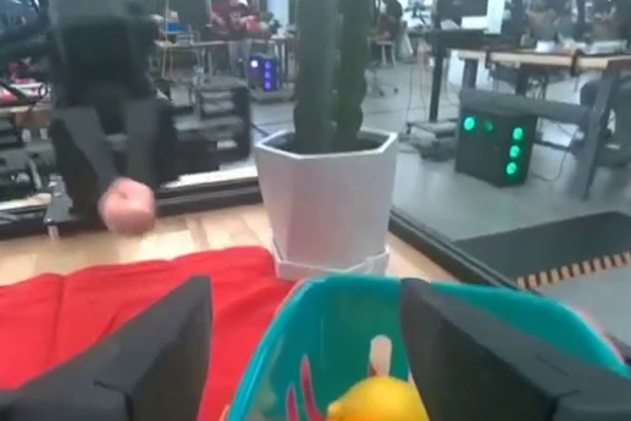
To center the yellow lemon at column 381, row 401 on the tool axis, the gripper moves 6.3 cm to the right and 13.6 cm down.
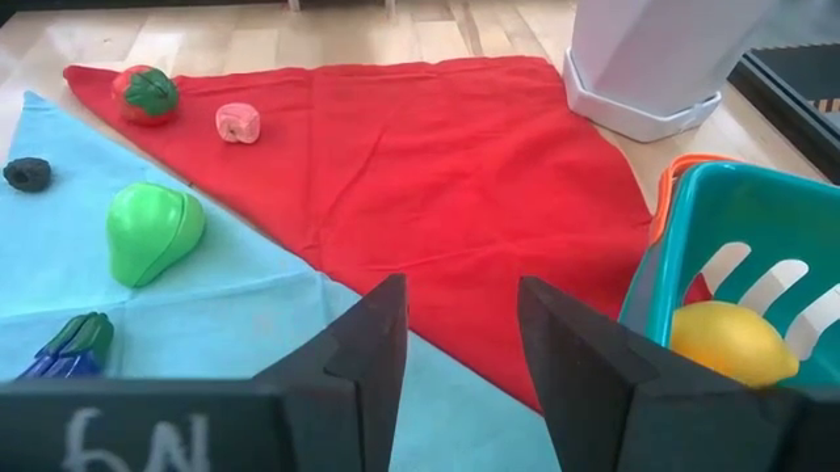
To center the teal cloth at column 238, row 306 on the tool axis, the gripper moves 11.6 cm to the left and 7.0 cm down.
